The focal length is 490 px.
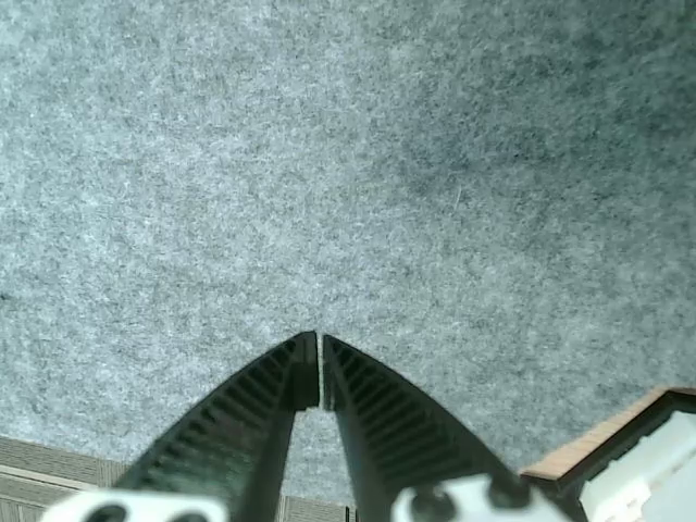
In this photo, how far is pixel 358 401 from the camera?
0.105 meters

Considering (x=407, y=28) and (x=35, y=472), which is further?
(x=35, y=472)

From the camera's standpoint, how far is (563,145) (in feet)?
0.544

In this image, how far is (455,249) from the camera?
0.182 m

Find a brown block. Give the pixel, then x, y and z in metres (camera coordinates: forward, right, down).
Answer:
(588, 447), at (0.203, 0.100, 0.076)

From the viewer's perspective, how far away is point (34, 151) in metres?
0.192

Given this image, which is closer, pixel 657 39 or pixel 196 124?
pixel 657 39

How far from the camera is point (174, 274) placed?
0.662 ft

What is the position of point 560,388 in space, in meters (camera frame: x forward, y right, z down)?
(0.193, 0.084, 0.050)

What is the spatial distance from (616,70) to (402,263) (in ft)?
0.308

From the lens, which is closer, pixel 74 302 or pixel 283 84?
pixel 283 84

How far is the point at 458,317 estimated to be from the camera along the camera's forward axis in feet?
0.626

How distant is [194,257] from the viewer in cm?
19.8

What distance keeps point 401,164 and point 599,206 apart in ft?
0.229

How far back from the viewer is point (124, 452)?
233 mm

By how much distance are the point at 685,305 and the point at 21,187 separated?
0.840ft

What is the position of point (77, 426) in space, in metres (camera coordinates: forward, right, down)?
(0.232, -0.126, 0.077)

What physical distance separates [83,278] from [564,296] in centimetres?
19.3
